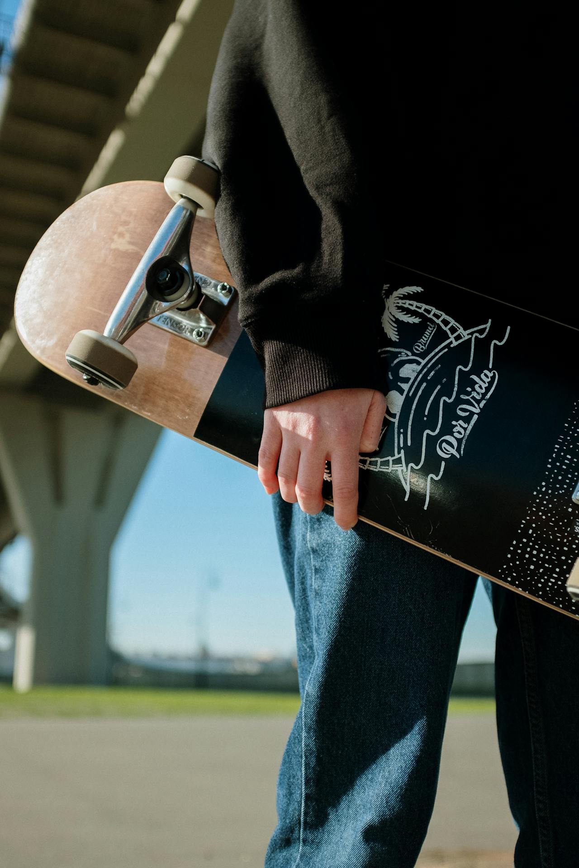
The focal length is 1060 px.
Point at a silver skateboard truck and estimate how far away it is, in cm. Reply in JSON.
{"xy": [160, 285], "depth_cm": 86.2}
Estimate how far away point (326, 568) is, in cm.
80.8
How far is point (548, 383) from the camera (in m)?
0.82
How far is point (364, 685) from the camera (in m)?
0.78
